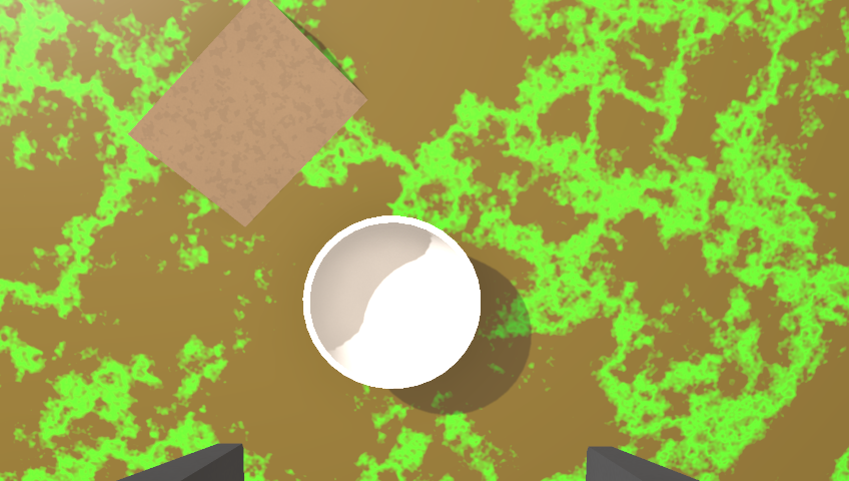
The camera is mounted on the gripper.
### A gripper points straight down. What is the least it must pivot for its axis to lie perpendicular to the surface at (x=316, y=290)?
64 degrees

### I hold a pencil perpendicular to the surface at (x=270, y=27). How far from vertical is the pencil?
17 degrees

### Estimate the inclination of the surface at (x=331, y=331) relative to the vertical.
35 degrees

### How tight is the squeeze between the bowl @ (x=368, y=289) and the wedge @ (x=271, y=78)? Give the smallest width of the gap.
0.039 m

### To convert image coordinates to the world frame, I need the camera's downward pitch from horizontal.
81 degrees

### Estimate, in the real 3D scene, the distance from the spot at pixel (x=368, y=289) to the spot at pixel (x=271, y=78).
0.107 m

